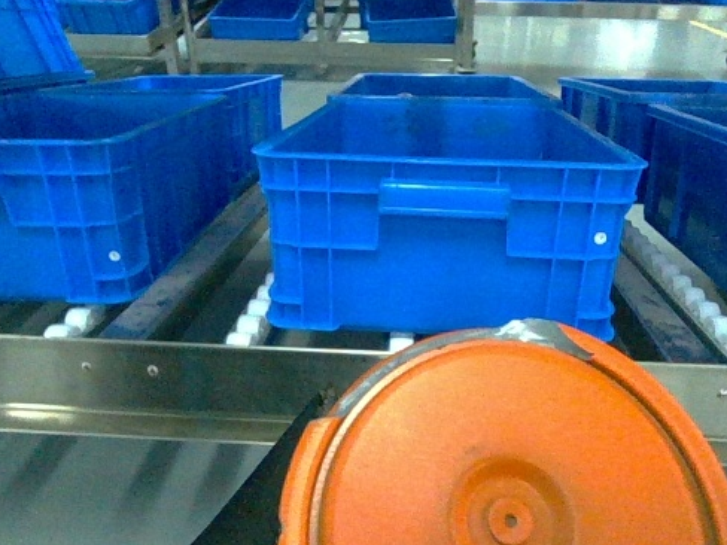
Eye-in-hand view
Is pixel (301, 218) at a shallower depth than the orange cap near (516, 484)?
no
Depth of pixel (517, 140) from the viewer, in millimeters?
872mm
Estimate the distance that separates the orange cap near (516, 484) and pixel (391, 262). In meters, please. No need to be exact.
0.45m
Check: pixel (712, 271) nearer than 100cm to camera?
yes
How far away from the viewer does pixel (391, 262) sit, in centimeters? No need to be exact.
51cm
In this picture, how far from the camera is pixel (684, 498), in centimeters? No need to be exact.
7cm
